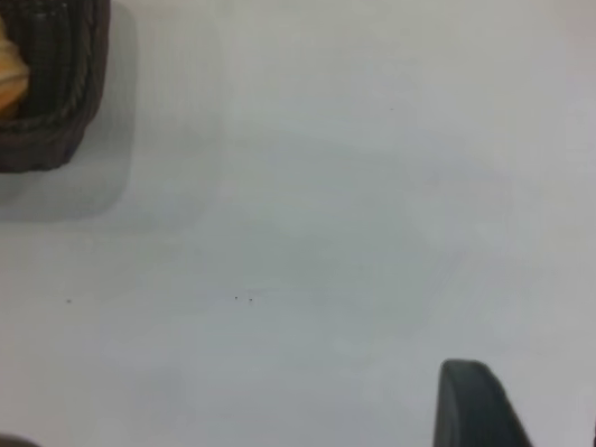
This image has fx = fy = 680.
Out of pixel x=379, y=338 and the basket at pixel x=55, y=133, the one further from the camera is pixel x=379, y=338.
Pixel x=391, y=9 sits 57.0 centimetres from the camera.
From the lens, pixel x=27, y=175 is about 46.4 centimetres away.
